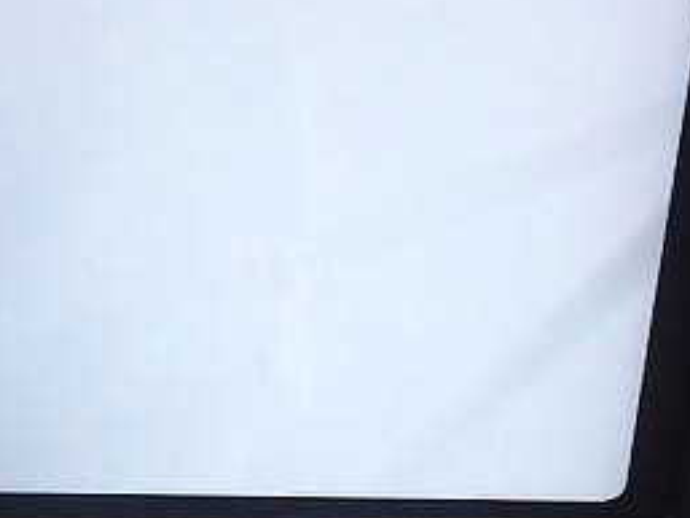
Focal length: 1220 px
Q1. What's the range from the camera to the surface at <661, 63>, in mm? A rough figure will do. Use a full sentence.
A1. From the lens, the surface at <661, 63> is about 382 mm away.

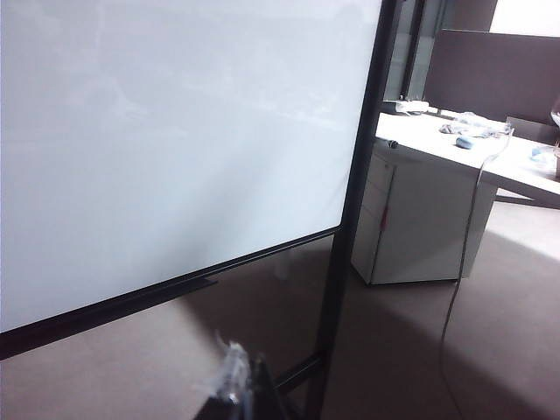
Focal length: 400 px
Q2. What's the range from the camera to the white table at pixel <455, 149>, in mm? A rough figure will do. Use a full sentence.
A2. From the lens, the white table at pixel <455, 149> is about 1132 mm away.

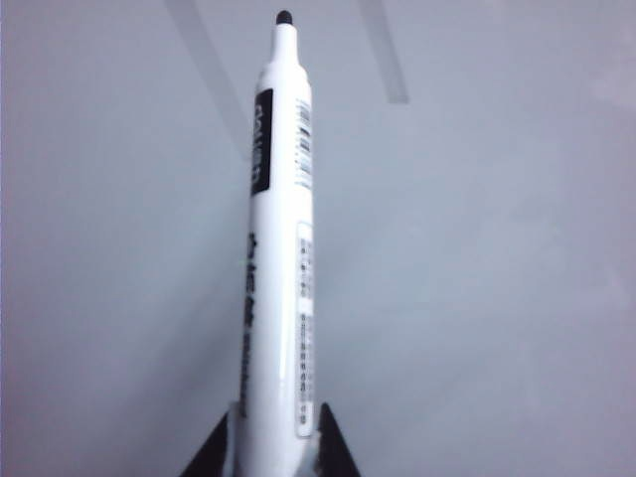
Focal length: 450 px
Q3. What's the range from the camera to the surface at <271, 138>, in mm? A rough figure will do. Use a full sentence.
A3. From the lens, the surface at <271, 138> is about 102 mm away.

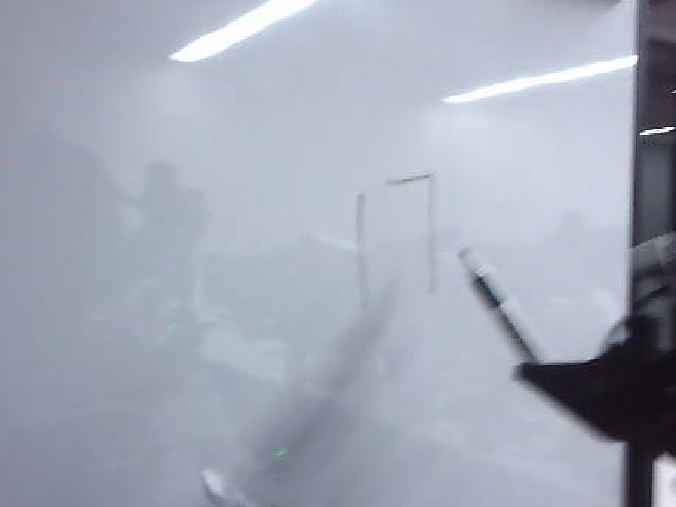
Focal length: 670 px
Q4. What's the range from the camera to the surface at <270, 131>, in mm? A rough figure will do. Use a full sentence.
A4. From the lens, the surface at <270, 131> is about 520 mm away.

